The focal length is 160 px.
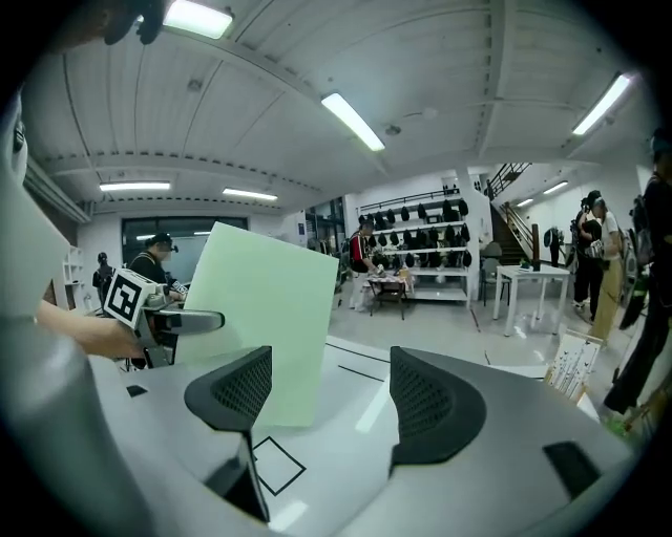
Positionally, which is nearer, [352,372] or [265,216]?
[352,372]

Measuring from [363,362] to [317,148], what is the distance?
293.0cm

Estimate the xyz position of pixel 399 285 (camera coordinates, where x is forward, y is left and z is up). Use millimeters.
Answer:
(2193, -957, -221)

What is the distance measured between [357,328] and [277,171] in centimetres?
323.1

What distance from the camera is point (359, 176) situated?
342.9 centimetres

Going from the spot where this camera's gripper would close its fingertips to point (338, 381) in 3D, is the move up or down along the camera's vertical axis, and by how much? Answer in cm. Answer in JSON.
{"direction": "down", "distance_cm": 22.5}

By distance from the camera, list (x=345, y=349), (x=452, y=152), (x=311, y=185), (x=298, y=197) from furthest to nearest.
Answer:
1. (x=298, y=197)
2. (x=311, y=185)
3. (x=452, y=152)
4. (x=345, y=349)

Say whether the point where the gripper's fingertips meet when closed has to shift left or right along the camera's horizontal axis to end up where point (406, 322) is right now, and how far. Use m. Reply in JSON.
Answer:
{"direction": "right", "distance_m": 1.078}

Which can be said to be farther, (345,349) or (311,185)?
(311,185)

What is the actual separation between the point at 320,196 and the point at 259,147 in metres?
2.332

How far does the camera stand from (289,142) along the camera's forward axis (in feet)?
6.501

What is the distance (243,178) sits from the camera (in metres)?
2.470

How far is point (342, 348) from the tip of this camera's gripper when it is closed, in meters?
0.439

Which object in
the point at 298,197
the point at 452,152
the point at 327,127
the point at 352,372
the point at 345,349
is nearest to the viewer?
the point at 352,372

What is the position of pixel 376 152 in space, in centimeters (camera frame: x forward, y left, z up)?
(244.8, -78.3, 214.0)

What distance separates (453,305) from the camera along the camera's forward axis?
7.651 ft

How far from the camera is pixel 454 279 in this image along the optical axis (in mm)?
3117

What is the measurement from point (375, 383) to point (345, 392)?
0.242 feet

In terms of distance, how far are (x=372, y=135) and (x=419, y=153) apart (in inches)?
62.05

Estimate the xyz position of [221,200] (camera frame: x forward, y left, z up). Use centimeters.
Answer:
(355.3, 300.0, 187.0)

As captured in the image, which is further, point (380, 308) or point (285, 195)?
point (285, 195)

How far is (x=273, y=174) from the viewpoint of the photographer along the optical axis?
2.873 metres

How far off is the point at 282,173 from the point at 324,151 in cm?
105.3

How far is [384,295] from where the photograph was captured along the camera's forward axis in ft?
8.473

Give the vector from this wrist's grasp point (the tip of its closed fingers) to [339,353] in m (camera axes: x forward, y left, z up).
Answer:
(0.358, -0.027, -0.208)

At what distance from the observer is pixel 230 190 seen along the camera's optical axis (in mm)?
2506

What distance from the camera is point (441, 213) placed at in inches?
94.63
